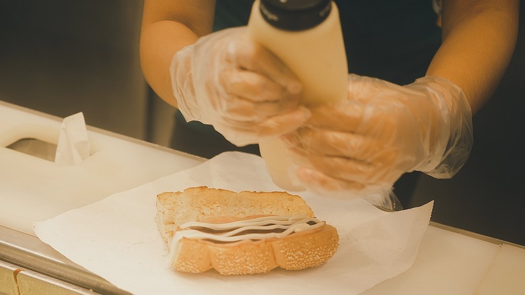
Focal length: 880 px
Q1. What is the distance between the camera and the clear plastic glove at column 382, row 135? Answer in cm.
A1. 73.2 cm

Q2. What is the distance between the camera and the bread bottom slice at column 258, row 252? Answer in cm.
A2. 79.9 cm

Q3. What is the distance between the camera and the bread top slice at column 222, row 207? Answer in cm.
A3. 88.8 cm

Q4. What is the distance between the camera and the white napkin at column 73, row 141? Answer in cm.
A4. 96.0 cm

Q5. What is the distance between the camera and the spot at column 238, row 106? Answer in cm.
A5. 72.0 cm

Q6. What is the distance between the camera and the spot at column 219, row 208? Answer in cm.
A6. 88.5 cm

